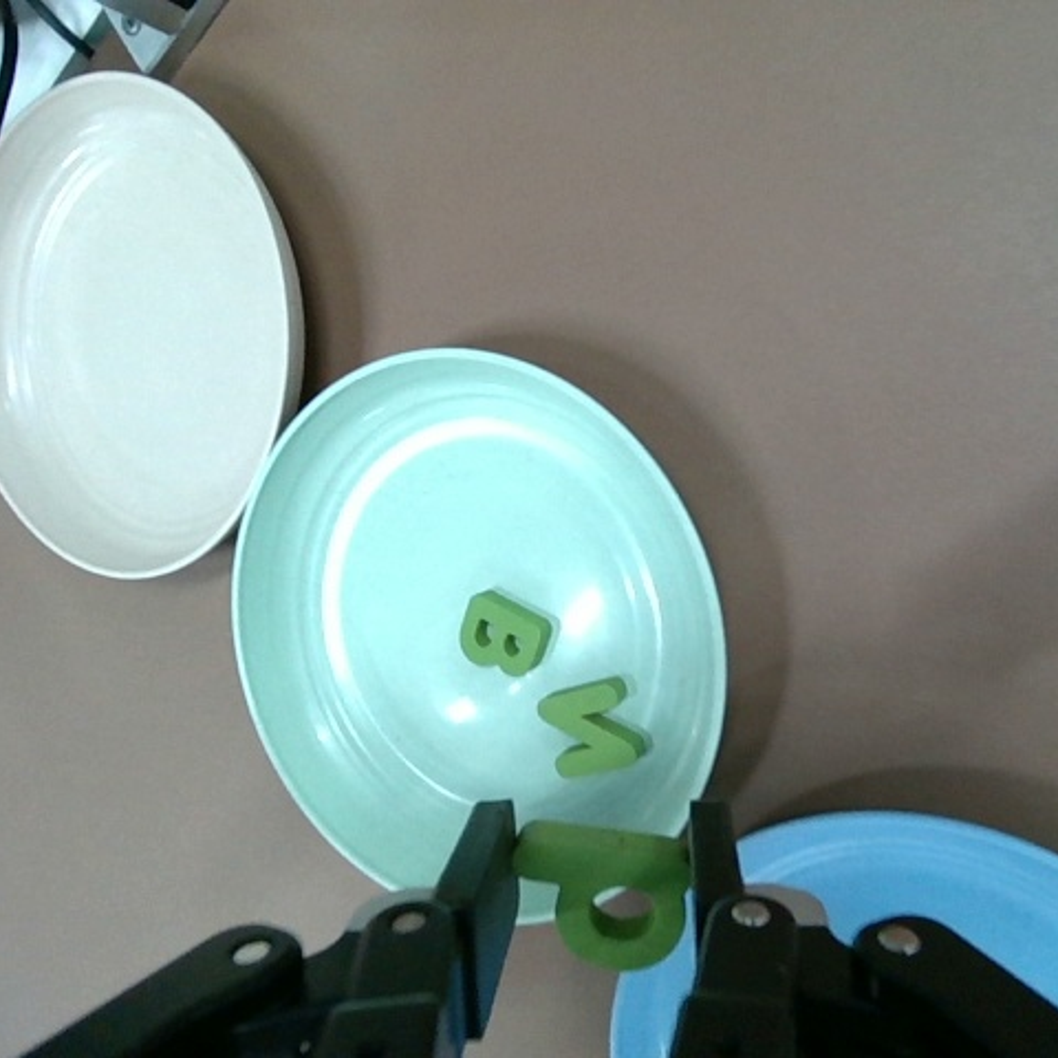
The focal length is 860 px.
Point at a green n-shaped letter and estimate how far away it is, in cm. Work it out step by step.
Pixel: (611, 748)
Opposite edges: (580, 687), (607, 771)
Size in the image = √((607 − 580)² + (771 − 687)²) = 88 px
Physical size ≈ 3.0 cm
Distance = focal length × physical size ÷ size in the image = 860 × 3.0 ÷ 88 = 29.3 cm
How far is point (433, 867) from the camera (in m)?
0.313
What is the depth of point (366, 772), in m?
0.330
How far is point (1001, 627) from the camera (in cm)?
24.9
